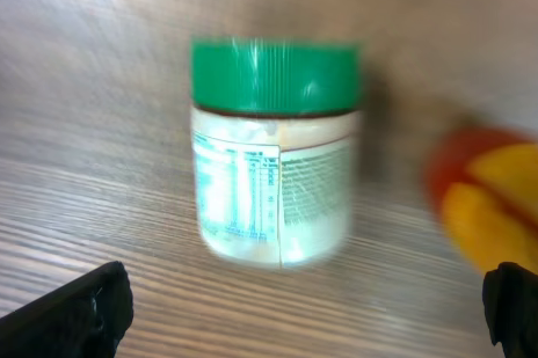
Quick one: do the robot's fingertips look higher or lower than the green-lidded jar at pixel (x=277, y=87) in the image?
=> The robot's fingertips are lower in the image.
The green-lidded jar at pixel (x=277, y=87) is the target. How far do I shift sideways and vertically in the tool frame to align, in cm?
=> Aligning the claw with the green-lidded jar at pixel (x=277, y=87) in the gripper's own frame takes 1.1 centimeters left and 3.6 centimeters up.
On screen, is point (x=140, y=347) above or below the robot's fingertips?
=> In the picture, point (x=140, y=347) is below the robot's fingertips.
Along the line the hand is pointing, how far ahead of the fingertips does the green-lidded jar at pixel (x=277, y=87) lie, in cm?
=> Moving straight along its axis, the tool tip reaches the level of the green-lidded jar at pixel (x=277, y=87) after 4.9 centimeters.
